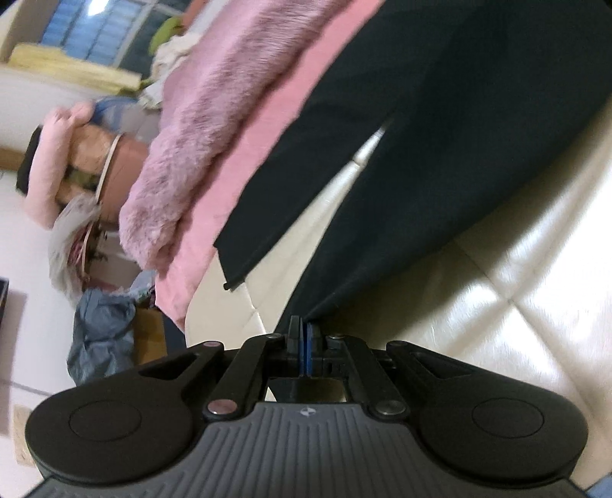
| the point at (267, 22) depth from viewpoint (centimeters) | 30.8 |
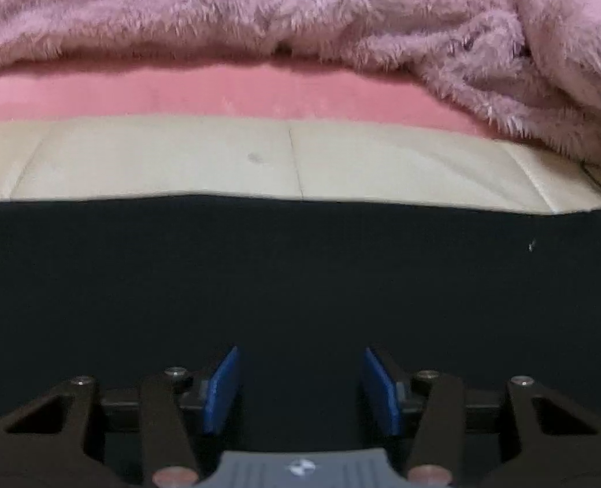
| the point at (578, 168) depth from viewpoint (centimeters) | 34.2 |
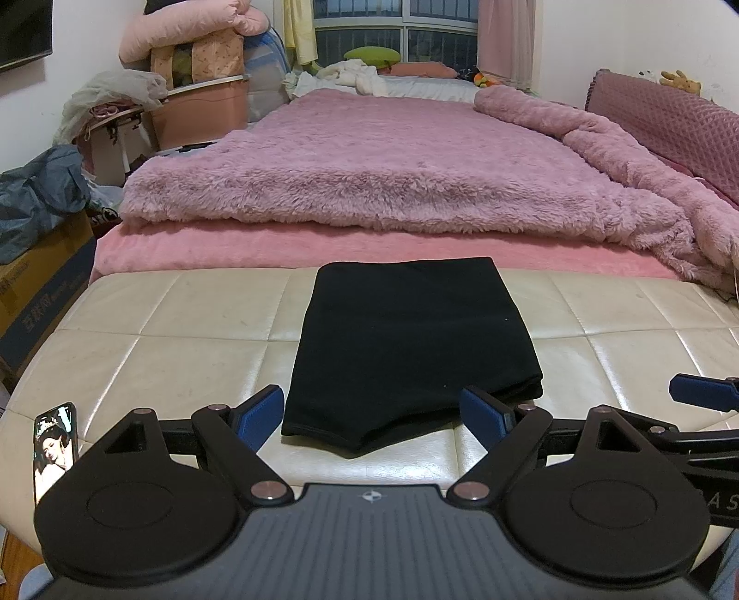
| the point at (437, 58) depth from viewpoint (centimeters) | 223.4 |
